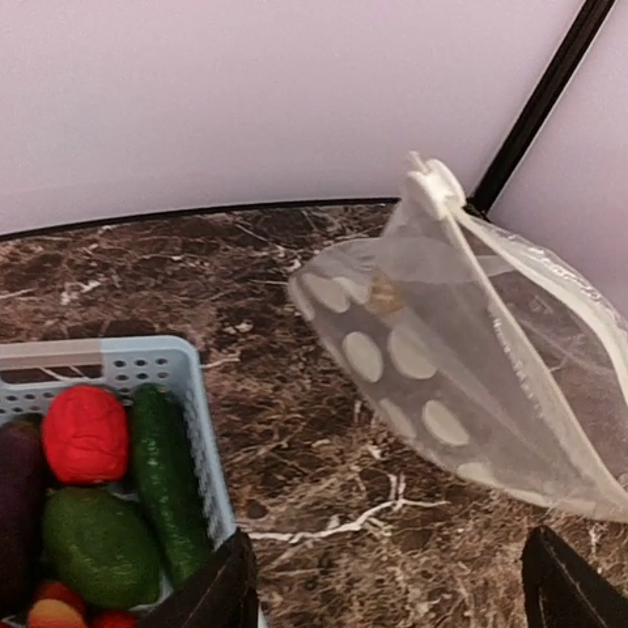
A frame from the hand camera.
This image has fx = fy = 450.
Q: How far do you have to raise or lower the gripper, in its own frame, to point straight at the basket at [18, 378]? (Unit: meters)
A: 0.046 m down
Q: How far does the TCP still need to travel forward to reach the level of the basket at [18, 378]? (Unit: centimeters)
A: Approx. 13.0 cm
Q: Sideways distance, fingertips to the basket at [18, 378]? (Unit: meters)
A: 0.247 m to the left
